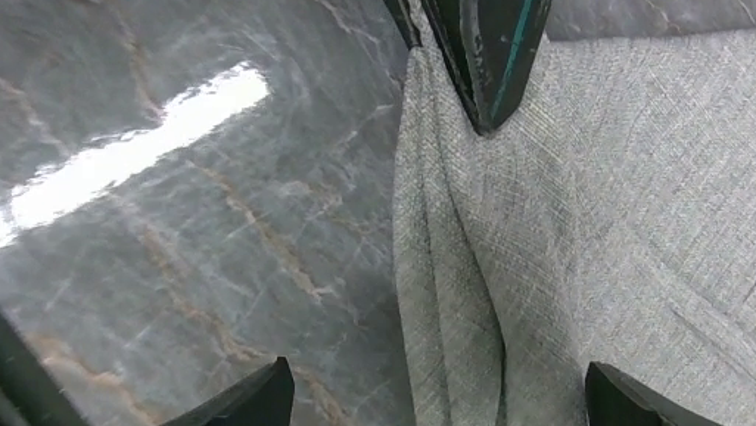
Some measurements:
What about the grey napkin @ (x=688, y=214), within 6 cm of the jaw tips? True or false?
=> false
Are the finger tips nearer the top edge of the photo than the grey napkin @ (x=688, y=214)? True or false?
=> false
